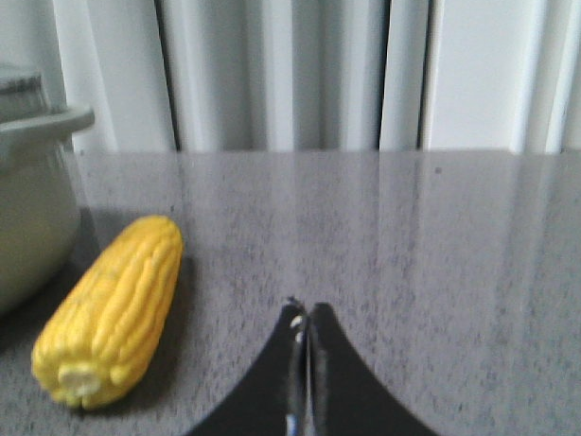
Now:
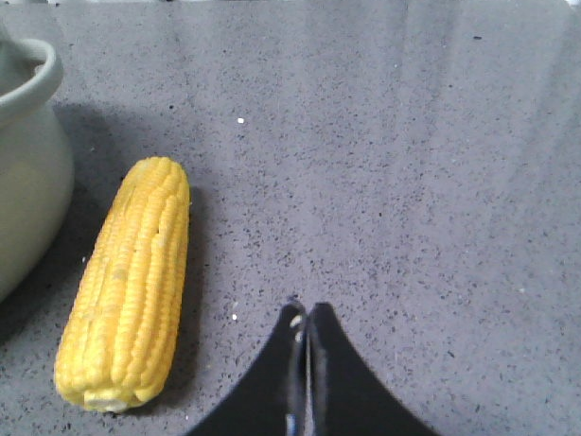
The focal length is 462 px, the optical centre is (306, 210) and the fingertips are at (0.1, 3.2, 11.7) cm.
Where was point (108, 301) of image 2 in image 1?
[98, 290]
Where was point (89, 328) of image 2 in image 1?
[77, 308]
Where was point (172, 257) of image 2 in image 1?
[162, 276]
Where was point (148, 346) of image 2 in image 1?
[131, 327]
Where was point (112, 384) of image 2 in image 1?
[90, 355]
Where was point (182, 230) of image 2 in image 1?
[173, 263]
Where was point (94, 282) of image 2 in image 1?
[87, 281]
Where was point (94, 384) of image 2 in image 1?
[73, 351]
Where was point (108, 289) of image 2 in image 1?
[100, 283]
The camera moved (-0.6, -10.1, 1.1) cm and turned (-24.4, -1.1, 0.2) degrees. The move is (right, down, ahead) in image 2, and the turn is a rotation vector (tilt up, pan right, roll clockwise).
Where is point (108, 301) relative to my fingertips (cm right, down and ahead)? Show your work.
Match in image 1: (98, 290)
Lens distortion: small
Corrected for the turn = (98, 290) rotated by (24.4, 1.1, -0.2) degrees = (105, 91)
Disparity in y = 91 - 301 = -210 px
Pixels from centre = 91 - 210 = -119 px
Depth = (focal length * move down - pixels from centre * move ahead) / disparity = (462 * (-10.1) - (-119) * 1.1) / (-210) = (-4666.2 - (-130.9)) / (-210) = -4535.3 / (-210) = 21.6 cm
Right of the camera = (x - centre x) * depth / focal length = (108 - 306) * 21.6 / 462 = -9.3 cm
Down from the camera = (y - centre y) * depth / focal length = (301 - 210) * 21.6 / 462 = 4.3 cm
From the fingertips = (right, down, depth) - fingertips = (-9.3, 4.3, 21.6) - (0.1, 3.2, 11.7) = (-9.4, 1.1, 9.9) cm
Would closing now pinch that exact spot? no
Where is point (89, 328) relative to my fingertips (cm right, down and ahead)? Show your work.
Match in image 1: (77, 308)
Lens distortion: small
Corrected for the turn = (77, 308) rotated by (24.4, 1.1, -0.2) degrees = (88, 109)
Disparity in y = 109 - 328 = -219 px
Pixels from centre = 109 - 210 = -101 px
Depth = (focal length * move down - pixels from centre * move ahead) / disparity = (462 * (-10.1) - (-101) * 1.1) / (-219) = (-4666.2 - (-111.1)) / (-219) = -4555.1 / (-219) = 20.8 cm
Right of the camera = (x - centre x) * depth / focal length = (89 - 306) * 20.8 / 462 = -9.8 cm
Down from the camera = (y - centre y) * depth / focal length = (328 - 210) * 20.8 / 462 = 5.3 cm
From the fingertips = (right, down, depth) - fingertips = (-9.8, 5.3, 20.8) - (0.1, 3.2, 11.7) = (-9.9, 2.1, 9.1) cm
Would closing now pinch that exact spot? no
